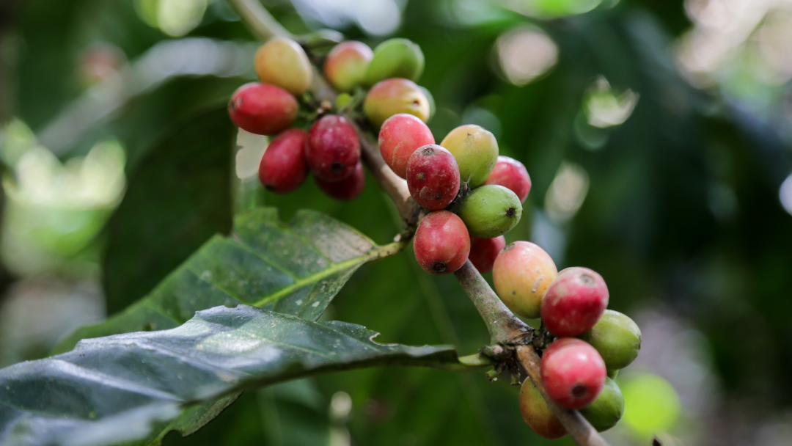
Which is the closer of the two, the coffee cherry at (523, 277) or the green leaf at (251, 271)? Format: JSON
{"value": "coffee cherry"}
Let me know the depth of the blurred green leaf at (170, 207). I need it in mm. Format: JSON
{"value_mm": 201}
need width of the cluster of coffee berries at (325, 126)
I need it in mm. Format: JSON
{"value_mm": 39}
